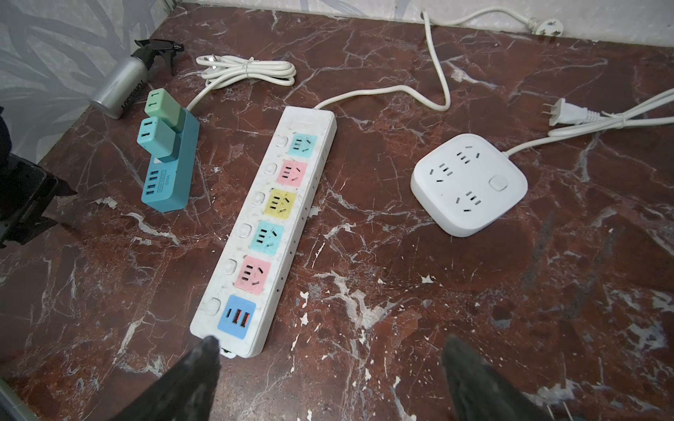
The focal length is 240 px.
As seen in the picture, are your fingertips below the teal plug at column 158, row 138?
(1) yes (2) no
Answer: (1) yes
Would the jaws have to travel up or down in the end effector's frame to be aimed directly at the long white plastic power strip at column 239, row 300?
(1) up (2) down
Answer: (2) down
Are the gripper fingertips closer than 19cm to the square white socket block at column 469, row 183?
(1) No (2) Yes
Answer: (1) No
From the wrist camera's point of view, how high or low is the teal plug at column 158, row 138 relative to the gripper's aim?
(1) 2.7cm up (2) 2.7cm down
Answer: (1) 2.7cm up
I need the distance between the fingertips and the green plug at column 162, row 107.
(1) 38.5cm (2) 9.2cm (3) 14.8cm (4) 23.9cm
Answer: (1) 38.5cm
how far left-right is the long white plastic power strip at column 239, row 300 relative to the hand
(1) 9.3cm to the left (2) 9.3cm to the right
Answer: (1) 9.3cm to the left
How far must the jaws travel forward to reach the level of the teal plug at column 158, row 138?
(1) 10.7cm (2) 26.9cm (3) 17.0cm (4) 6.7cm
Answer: (2) 26.9cm
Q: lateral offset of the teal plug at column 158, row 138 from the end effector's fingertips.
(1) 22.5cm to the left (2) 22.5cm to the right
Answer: (1) 22.5cm to the left
